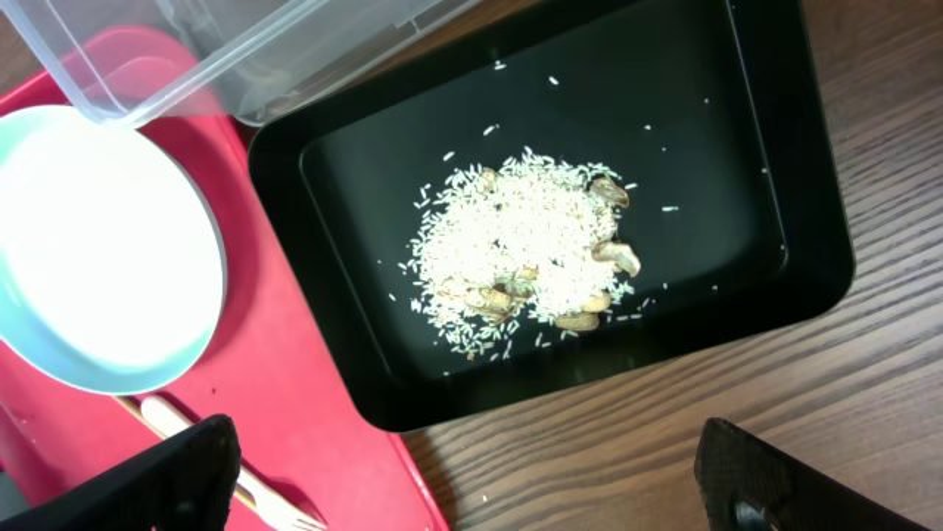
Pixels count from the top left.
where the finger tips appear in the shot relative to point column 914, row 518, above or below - above
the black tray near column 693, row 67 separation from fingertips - 23.6 cm
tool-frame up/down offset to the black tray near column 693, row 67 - 6.2 cm up
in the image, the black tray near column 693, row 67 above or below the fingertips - above
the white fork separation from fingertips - 32.7 cm
